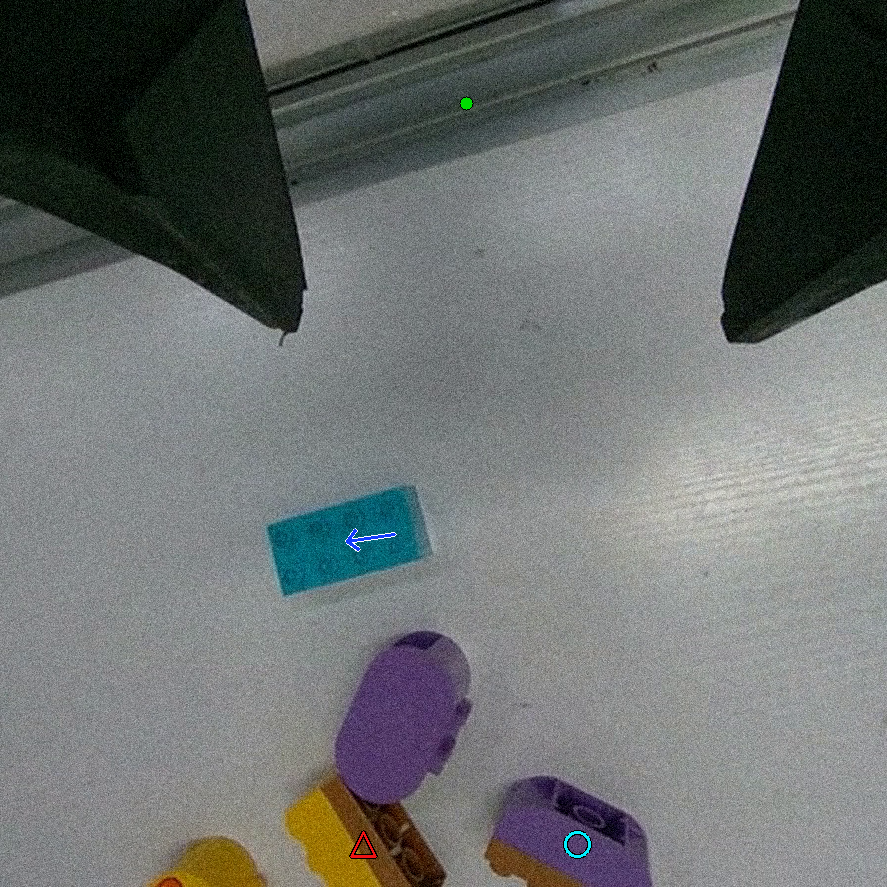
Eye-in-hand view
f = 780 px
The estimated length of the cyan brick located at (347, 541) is 6.6 cm.
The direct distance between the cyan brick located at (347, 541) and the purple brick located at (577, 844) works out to 14.6 cm.
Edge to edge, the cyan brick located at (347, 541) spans 3.0 cm.
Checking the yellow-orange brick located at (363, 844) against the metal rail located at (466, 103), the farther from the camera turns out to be the metal rail.
